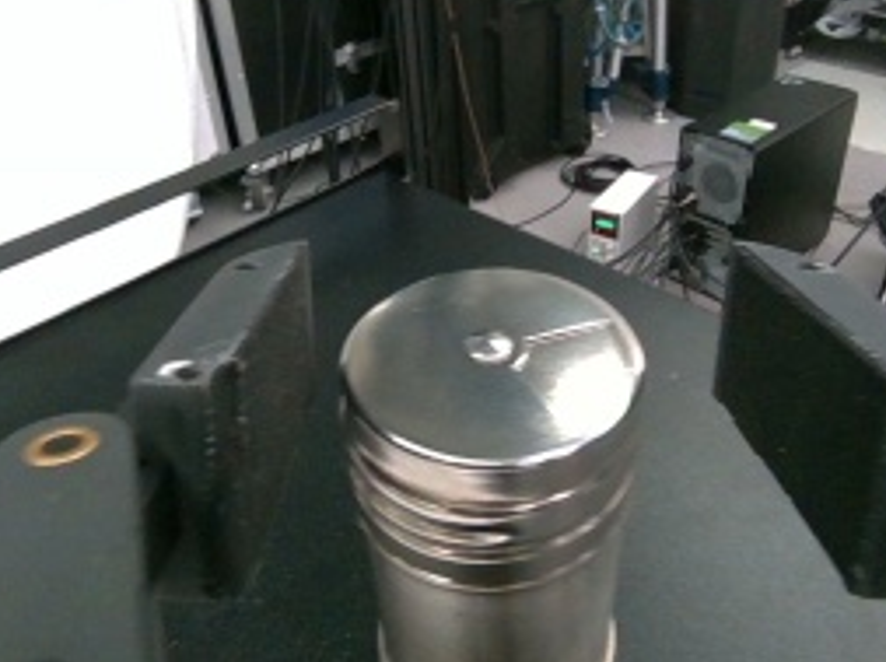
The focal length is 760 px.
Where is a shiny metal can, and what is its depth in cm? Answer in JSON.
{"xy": [492, 362], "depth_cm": 9.9}
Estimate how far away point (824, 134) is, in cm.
153.5
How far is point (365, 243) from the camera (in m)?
0.278
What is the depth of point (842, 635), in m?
0.145
